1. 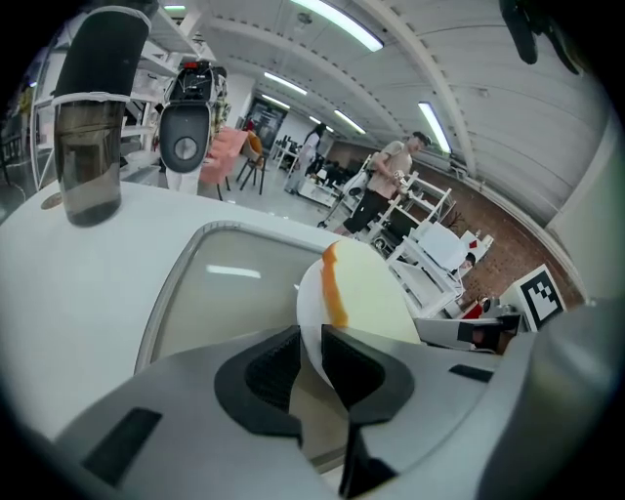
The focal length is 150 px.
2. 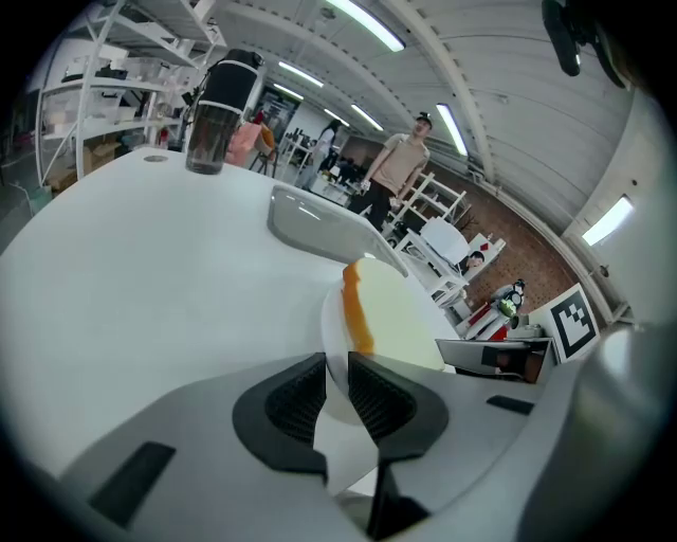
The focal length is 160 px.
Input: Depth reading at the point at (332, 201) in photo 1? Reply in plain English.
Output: About 12.1 feet from the camera.
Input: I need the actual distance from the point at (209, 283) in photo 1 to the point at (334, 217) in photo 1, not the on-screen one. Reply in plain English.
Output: Approximately 10.8 feet.
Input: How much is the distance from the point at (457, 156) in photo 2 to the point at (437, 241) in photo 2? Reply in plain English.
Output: About 10.8 feet, straight-line.
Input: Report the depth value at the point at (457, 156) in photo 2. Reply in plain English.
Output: Roughly 8.7 feet.
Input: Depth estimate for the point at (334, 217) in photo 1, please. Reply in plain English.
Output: Depth: 10.7 feet.
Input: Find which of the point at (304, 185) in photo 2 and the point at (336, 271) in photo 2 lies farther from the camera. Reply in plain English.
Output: The point at (304, 185) in photo 2 is the farther one.
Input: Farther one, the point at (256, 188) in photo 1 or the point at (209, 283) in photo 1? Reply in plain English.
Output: The point at (256, 188) in photo 1.
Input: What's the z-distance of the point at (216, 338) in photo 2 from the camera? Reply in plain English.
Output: About 0.3 feet.
